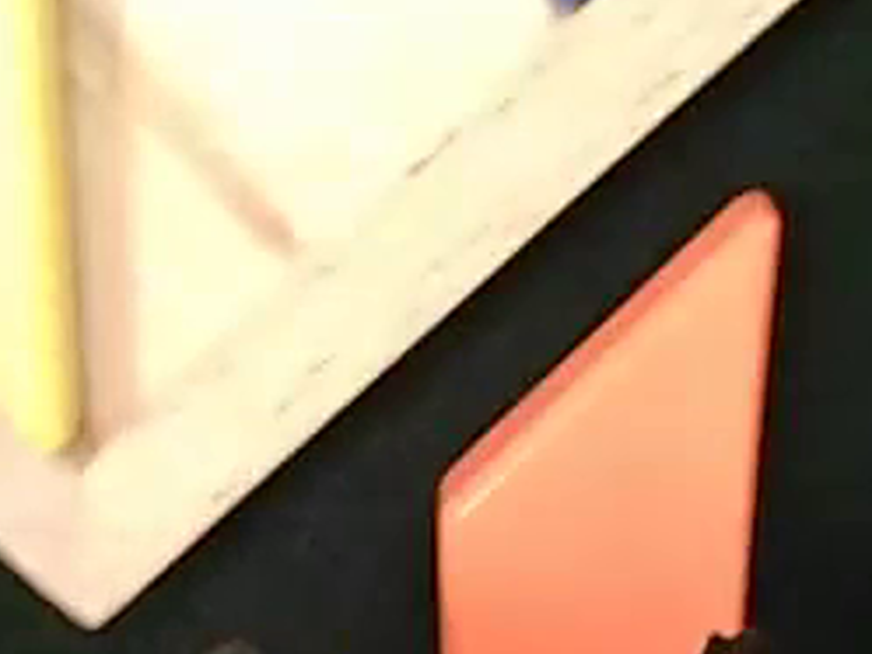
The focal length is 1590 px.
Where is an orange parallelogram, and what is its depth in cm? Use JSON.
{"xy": [597, 519], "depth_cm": 12.8}
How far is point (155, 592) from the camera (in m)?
0.139
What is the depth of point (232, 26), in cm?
11.9
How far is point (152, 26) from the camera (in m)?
0.119
